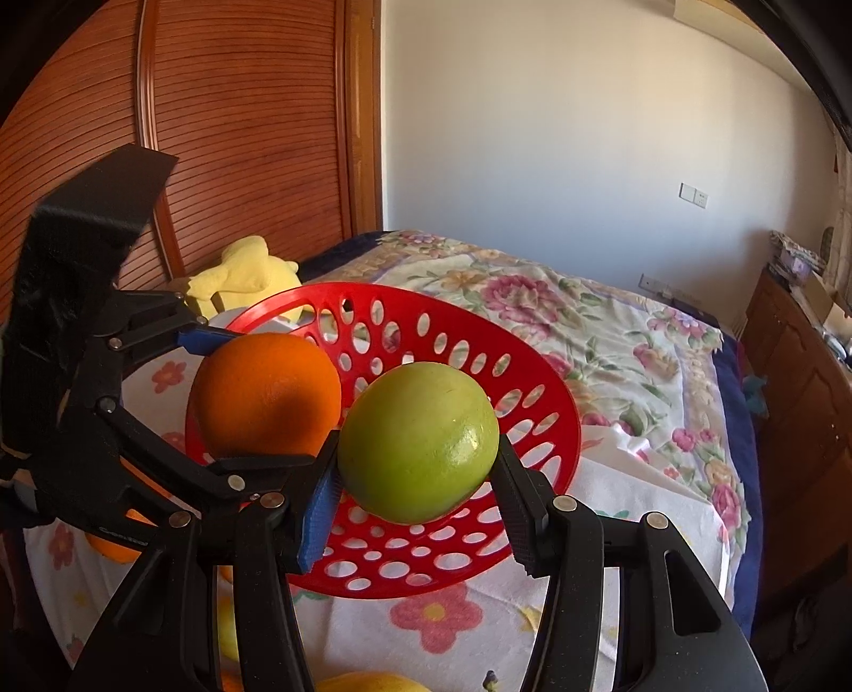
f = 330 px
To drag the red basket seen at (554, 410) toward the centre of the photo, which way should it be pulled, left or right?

Left.

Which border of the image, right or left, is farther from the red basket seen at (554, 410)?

Left.

